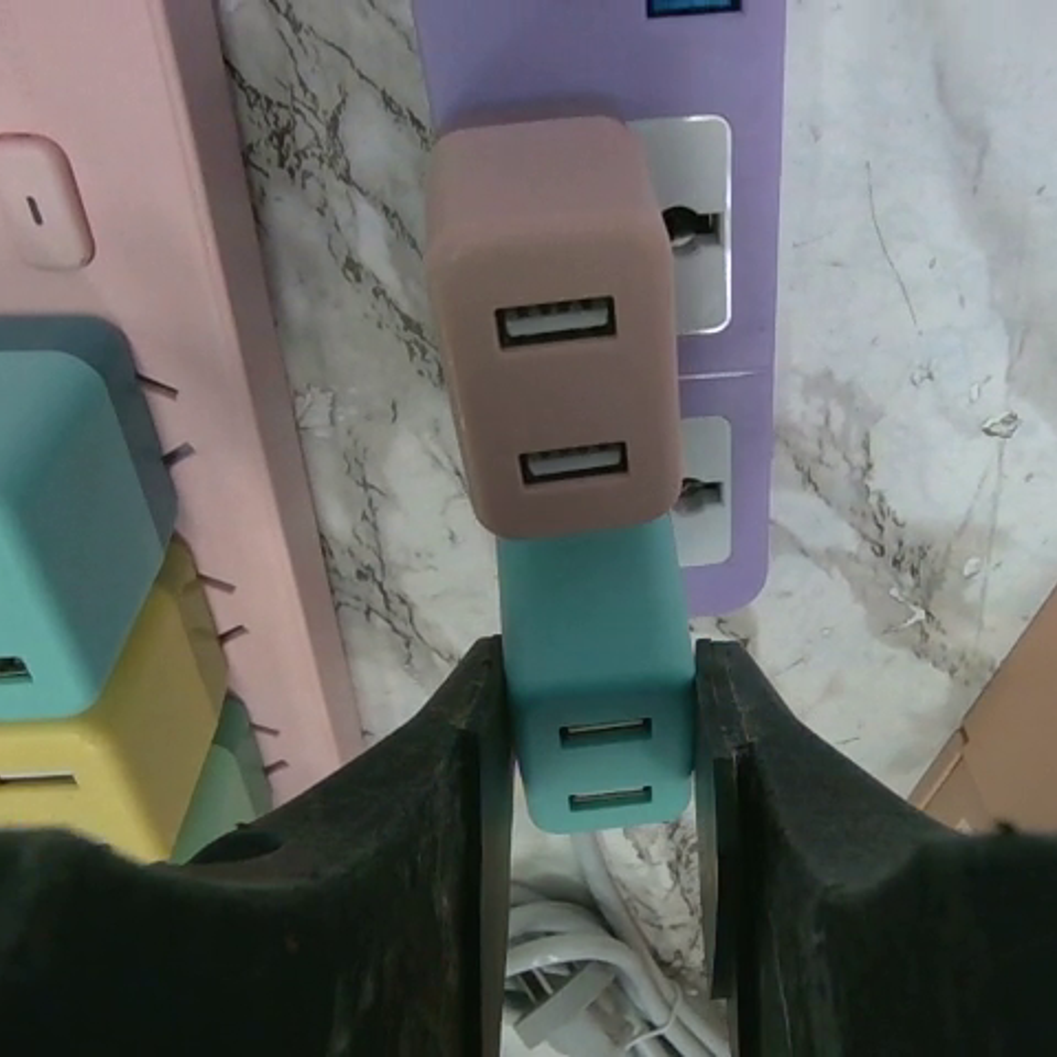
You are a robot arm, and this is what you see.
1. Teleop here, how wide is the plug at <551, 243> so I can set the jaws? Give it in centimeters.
2.5 cm
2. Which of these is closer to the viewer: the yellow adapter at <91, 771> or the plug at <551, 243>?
the plug
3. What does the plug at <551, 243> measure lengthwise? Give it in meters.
0.049 m
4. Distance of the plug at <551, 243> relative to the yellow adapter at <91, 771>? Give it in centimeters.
10.7 cm
